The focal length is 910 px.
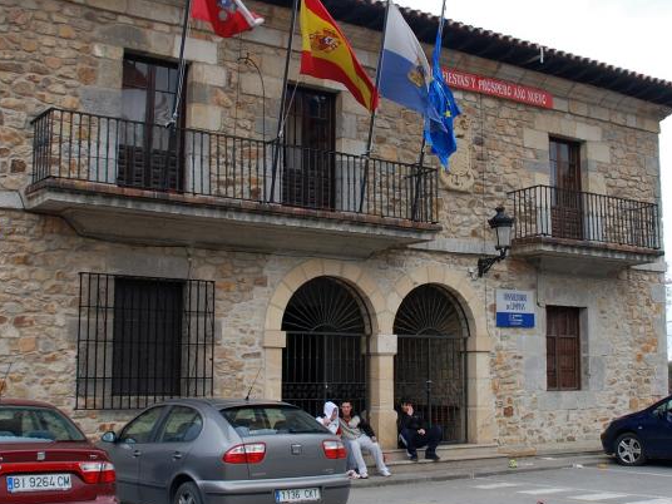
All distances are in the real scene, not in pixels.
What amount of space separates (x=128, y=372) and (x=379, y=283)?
14.2ft

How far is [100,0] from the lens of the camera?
12.6 m

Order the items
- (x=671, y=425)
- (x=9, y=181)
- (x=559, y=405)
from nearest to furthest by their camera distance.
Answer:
(x=9, y=181), (x=671, y=425), (x=559, y=405)

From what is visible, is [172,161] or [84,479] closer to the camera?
[84,479]

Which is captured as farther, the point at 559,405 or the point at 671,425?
the point at 559,405

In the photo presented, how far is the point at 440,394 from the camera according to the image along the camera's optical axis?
16.5m

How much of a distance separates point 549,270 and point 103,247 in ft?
27.7

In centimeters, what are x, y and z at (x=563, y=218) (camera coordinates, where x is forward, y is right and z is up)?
(1754, 442, 64)

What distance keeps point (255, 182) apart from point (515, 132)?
580 centimetres

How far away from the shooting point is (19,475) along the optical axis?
6.66 metres

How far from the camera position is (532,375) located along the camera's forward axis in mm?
16567

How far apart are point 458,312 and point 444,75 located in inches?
165

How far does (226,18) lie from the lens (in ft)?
39.4

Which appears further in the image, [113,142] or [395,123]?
[395,123]

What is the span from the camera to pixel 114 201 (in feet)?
37.6

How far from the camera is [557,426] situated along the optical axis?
16774mm

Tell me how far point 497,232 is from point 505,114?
2729 millimetres

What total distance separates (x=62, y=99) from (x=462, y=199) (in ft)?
23.1

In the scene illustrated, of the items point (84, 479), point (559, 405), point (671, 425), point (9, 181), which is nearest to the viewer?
point (84, 479)

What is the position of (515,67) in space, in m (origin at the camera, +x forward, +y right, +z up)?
(16.89, 3.37, 3.47)

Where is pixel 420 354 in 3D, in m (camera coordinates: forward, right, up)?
(16.80, 1.56, -1.88)

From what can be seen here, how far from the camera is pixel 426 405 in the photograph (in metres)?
16.5

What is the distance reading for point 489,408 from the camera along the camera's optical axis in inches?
625
